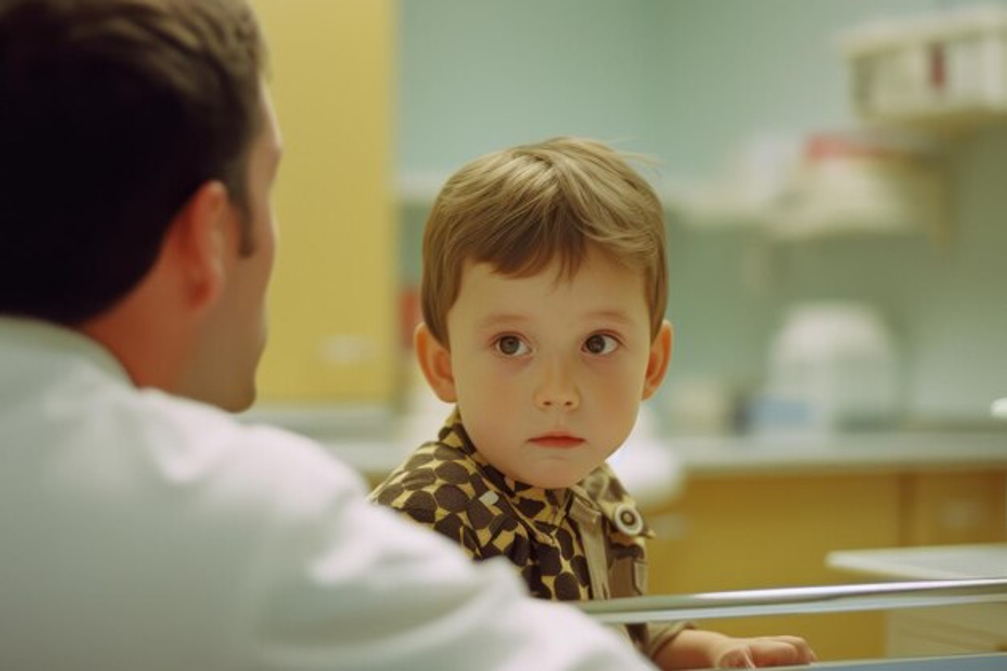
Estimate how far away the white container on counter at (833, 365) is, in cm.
238.5
